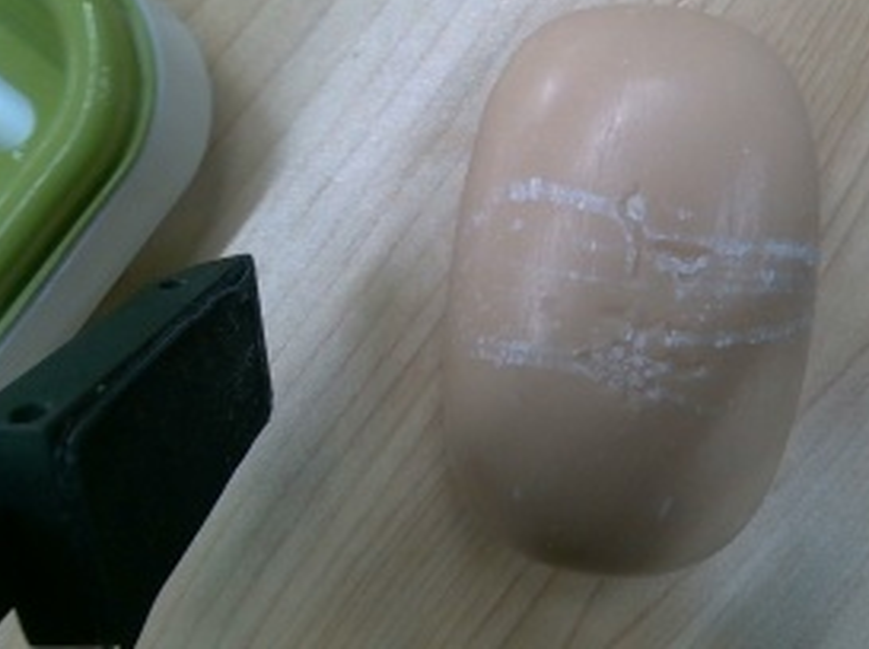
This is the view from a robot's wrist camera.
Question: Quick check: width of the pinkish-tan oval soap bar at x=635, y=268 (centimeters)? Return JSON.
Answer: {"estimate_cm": 5.5}

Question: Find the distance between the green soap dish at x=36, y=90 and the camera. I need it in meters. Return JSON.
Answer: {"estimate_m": 0.114}

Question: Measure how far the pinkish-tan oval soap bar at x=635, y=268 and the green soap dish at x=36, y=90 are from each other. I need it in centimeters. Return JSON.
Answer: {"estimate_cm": 10.3}

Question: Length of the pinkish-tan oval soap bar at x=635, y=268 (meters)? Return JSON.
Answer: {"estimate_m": 0.089}

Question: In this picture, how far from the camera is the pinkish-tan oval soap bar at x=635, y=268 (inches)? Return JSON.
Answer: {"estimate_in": 3.9}

